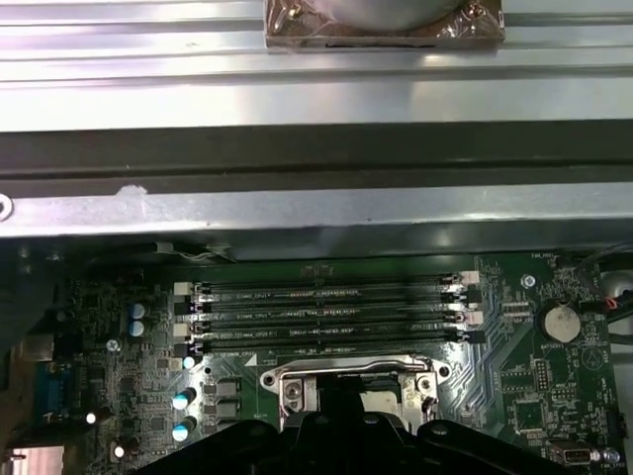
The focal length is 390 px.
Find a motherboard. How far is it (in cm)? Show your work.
Location: (172, 353)
Edges: (39, 364), (611, 363)
Apparent span = sqrt((611 - 39)^2 + (364 - 363)^2) = 572 px
Physical span ≈ 30.9 cm
Depth = focal length * physical span / apparent span = 390 * 30.9 / 572 = 21.1 cm
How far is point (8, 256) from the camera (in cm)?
14.1
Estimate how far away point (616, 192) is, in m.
0.073
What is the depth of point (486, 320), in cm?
21.9
